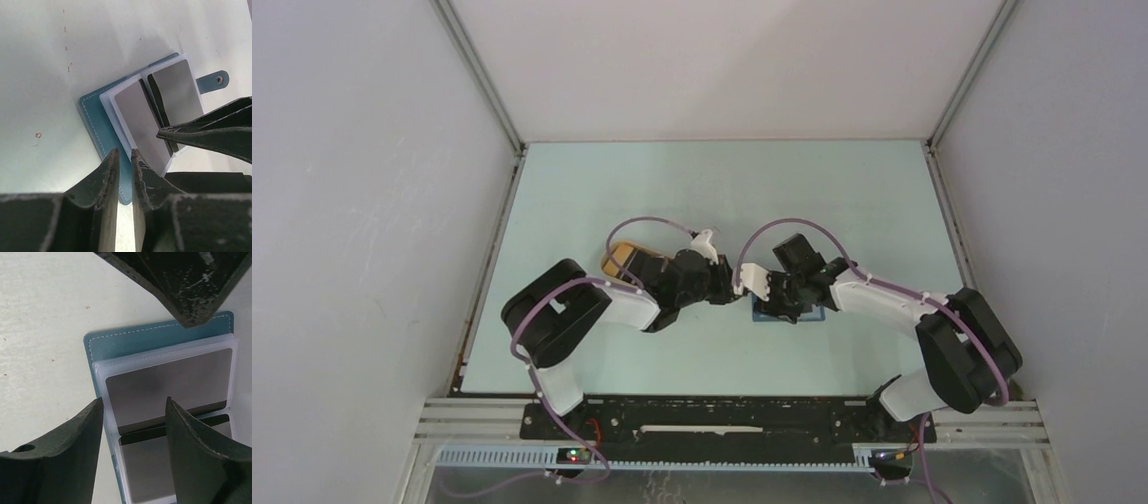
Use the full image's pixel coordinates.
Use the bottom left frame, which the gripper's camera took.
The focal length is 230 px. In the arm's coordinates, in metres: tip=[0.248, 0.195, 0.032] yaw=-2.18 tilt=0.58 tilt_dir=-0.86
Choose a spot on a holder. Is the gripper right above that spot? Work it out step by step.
Holder: at (143, 339)
Where the gripper would land: (132, 399)
Error right in the picture ≈ 0.009 m
Error up in the picture ≈ 0.039 m
Picture right, in the arm's axes = (cos(yaw), sin(yaw)) = (cos(-2.18), sin(-2.18)) = (-0.572, -0.820)
Picture up, in the arm's axes = (-sin(yaw), cos(yaw)) = (0.820, -0.572)
Move = error right × picture right + error up × picture up = 0.009 × (-0.572, -0.820) + 0.039 × (0.820, -0.572) = (0.027, -0.030) m
Target = tip + move = (0.248, 0.195) + (0.027, -0.030) = (0.275, 0.165) m
Length of the move = √(0.027² + (-0.030)²) = 0.040 m
Lined up (within 0.02 m)? 0.040 ≥ 0.02, so no
